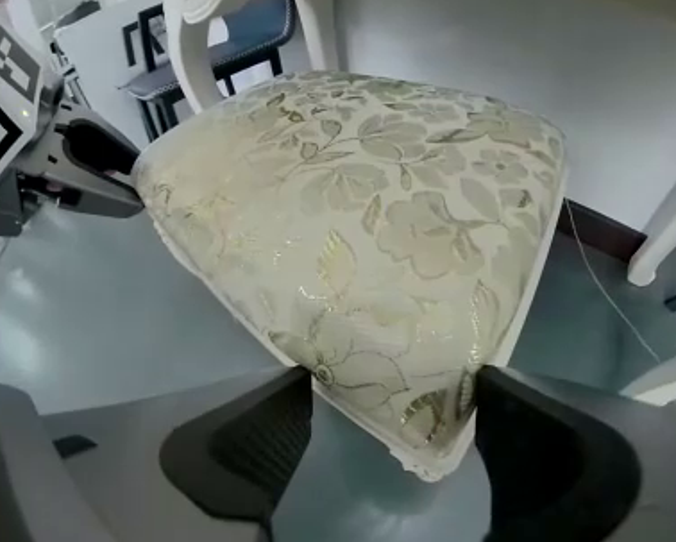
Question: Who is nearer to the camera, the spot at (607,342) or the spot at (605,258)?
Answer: the spot at (607,342)

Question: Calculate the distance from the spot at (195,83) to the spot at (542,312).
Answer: 32.2 inches

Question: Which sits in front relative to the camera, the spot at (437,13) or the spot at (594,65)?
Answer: the spot at (594,65)

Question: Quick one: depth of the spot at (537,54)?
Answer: 12.6 inches

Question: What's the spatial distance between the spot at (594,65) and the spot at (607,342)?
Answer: 21.4 inches

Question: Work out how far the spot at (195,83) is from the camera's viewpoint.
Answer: 17.0 inches

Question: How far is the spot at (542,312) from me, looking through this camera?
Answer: 17.3 inches

